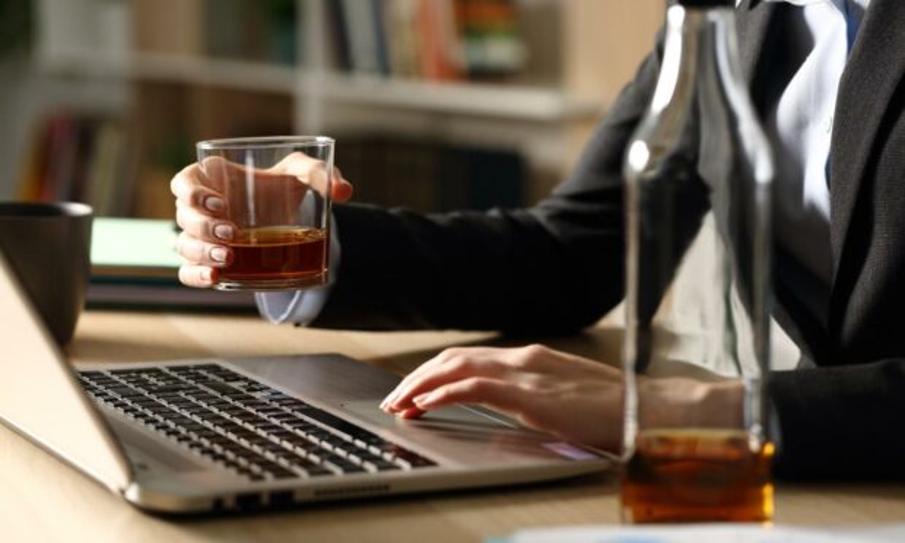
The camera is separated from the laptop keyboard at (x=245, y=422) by 1600 millimeters.
